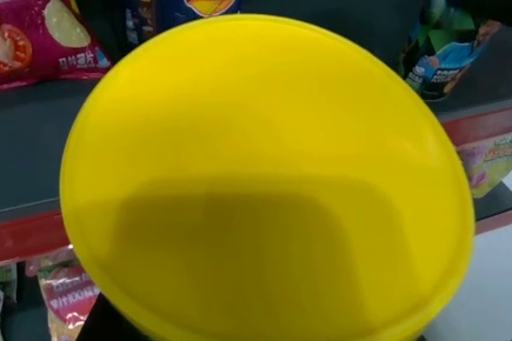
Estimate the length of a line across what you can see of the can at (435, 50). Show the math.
Actual size ≈ 6.7 cm
Edge pixels: (408, 39), (470, 64)
Size in pixels = sqrt((470 - 408)^2 + (64 - 39)^2) = 67 px
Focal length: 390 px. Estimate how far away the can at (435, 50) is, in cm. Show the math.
Depth = focal length * actual size / size in pixels = 390 * 6.7 / 67 = 39.0 cm
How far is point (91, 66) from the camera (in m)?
0.41
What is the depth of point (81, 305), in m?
0.67
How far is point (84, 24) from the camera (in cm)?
39.9
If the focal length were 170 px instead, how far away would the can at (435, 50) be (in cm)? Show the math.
Depth = focal length * actual size / size in pixels = 170 * 6.7 / 67 = 17.0 cm
